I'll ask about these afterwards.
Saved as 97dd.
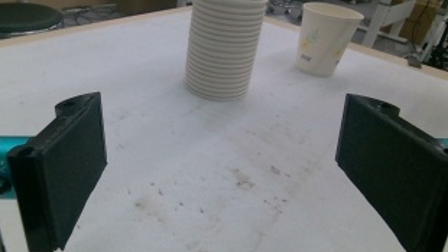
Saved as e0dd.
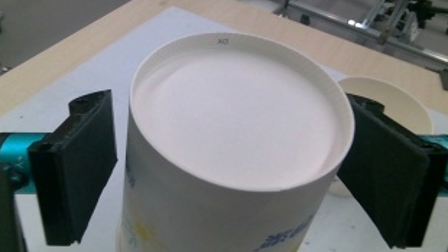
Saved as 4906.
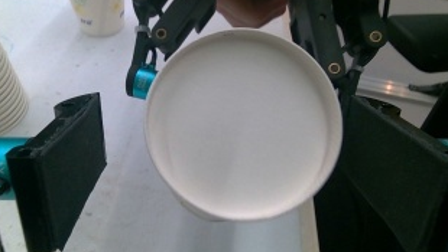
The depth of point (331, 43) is 138 mm.
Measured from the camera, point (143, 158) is 257 mm away.
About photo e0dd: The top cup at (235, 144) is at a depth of 71 mm.
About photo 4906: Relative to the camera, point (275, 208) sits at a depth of 89 mm.
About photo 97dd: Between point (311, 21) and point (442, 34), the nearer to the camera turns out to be point (311, 21).
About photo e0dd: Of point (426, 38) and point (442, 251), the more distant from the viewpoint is point (426, 38).
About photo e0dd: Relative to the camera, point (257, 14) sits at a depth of 492 mm.
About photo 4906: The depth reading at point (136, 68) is 142 mm.
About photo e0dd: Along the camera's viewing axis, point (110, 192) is 243 mm out.
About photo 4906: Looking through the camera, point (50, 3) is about 381 mm away.
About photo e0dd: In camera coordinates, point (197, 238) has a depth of 70 mm.
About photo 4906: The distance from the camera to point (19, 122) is 261 mm.
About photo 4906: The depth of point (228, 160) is 90 mm.
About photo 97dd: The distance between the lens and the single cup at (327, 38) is 390 mm.
